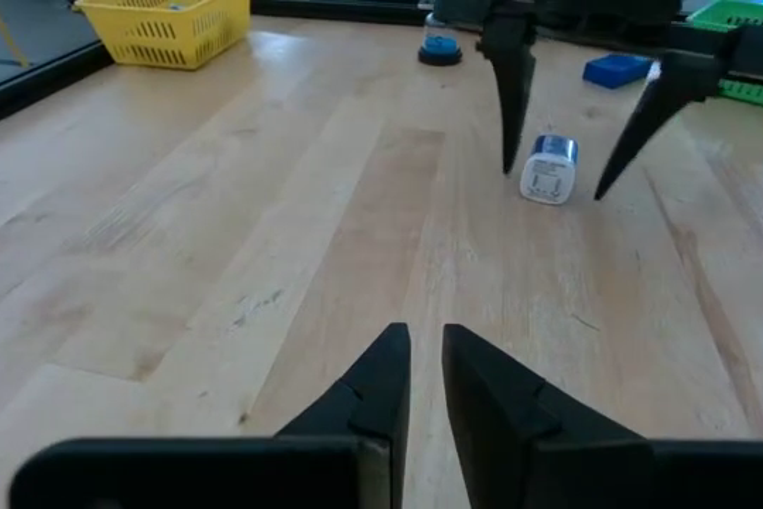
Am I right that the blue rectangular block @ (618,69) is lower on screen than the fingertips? no
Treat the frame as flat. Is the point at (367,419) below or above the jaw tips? below
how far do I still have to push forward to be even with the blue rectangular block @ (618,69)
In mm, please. about 357 mm
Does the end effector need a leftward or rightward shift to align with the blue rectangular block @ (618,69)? right
